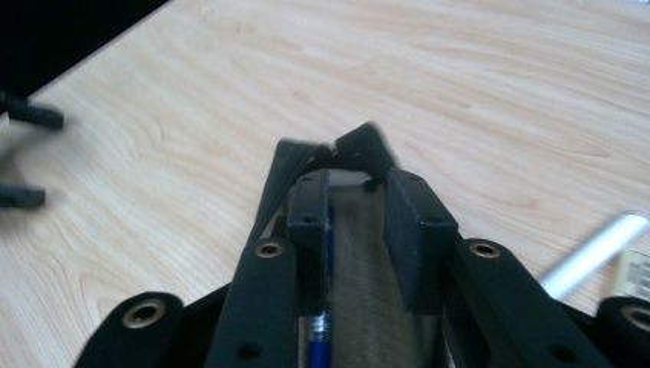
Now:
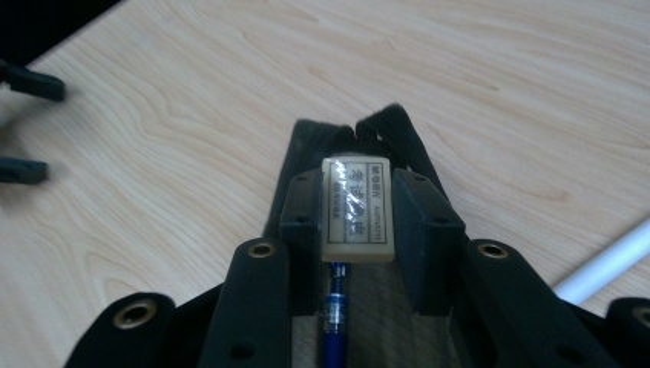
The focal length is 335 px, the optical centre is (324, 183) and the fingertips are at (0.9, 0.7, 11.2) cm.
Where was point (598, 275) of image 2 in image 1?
[569, 277]
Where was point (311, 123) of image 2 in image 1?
[293, 141]
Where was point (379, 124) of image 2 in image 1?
[357, 141]
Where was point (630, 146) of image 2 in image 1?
[592, 155]
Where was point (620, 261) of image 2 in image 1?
[588, 262]
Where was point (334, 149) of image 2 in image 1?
[314, 165]
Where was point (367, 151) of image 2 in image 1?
[346, 166]
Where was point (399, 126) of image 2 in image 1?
[376, 143]
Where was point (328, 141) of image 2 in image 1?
[308, 158]
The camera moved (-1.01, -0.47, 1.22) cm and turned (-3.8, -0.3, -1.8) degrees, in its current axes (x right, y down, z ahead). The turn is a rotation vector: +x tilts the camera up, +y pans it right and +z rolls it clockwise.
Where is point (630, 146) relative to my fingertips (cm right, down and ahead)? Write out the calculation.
Same point in image 1: (592, 155)
Lens distortion: small
Corrected for the turn = (592, 155) rotated by (3.8, 0.3, 1.8) degrees = (598, 141)
Disparity in x = 598 - 630 = -32 px
Pixels from centre = 598 - 324 = 274 px
Depth = (focal length * move right - pixels from centre * move ahead) / disparity = (335 * (-1.01) - 274 * 1.22) / (-32) = (-338.35 - 334.28) / (-32) = -672.63 / (-32) = 21.0 cm
Right of the camera: about 19.4 cm
Down from the camera: about -2.4 cm
From the fingertips = (right, down, depth) - fingertips = (19.4, -2.4, 21.0) - (0.9, 0.7, 11.2) = (18.5, -3.1, 9.8) cm
Is that point where the fingertips would close? no
